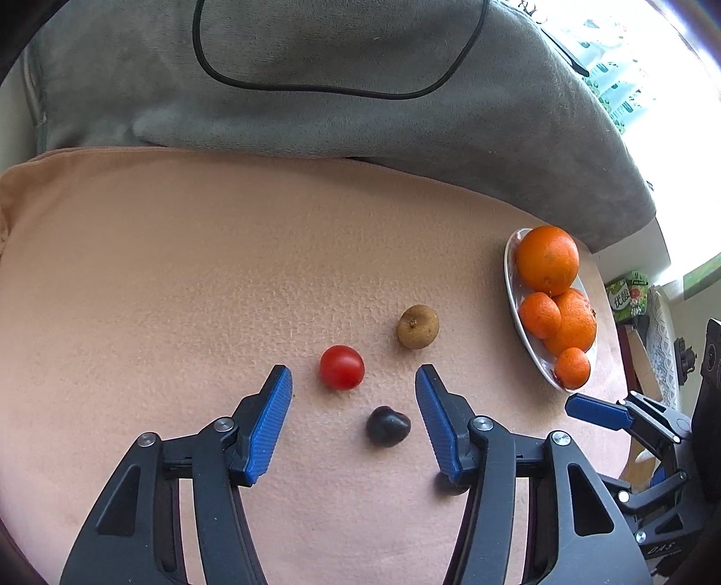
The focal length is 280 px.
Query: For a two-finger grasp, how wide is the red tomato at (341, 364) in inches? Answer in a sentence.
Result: The estimated width of the red tomato at (341, 364) is 0.9in.
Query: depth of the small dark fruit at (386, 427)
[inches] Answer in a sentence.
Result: Measured from the camera, the small dark fruit at (386, 427) is 5.4in away.
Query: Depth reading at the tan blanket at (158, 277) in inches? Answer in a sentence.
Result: From the viewpoint of this photo, the tan blanket at (158, 277) is 5.3in away.
